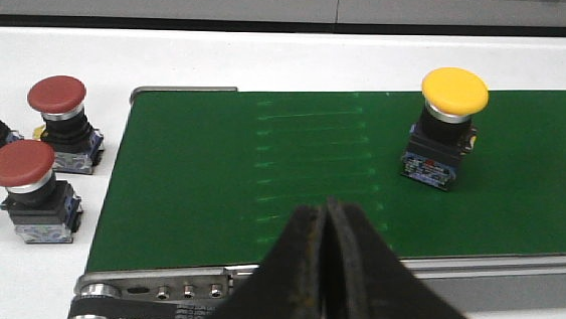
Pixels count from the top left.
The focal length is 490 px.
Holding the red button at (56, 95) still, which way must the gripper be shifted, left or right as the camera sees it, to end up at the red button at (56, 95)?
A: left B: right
A

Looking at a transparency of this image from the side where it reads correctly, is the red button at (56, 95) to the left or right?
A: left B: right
A

